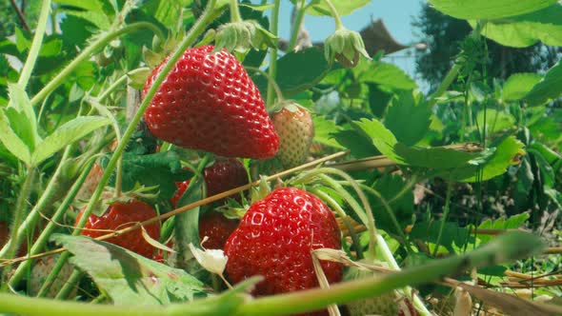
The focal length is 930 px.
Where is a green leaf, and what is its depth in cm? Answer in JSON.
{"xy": [129, 272], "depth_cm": 24.3}
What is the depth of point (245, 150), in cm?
30.3
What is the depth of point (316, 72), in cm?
36.6
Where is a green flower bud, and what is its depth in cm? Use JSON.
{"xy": [243, 37], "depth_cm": 27.8}
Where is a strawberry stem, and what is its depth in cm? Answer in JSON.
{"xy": [50, 227], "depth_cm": 29.6}
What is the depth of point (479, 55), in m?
0.314
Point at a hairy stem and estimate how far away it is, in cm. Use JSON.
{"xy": [89, 55], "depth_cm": 35.0}
